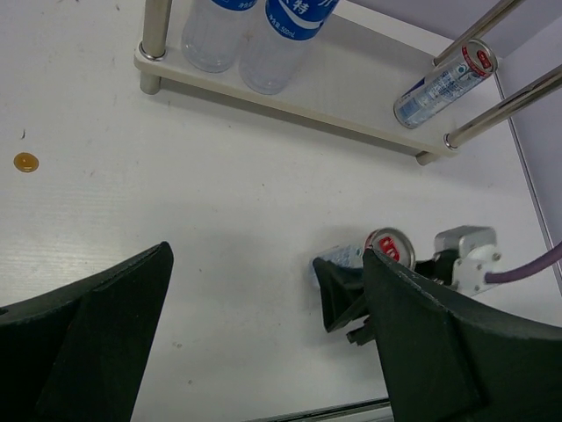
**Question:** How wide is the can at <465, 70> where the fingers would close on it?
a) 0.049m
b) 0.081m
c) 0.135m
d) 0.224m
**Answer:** a

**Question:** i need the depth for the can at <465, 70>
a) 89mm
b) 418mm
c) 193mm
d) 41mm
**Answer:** b

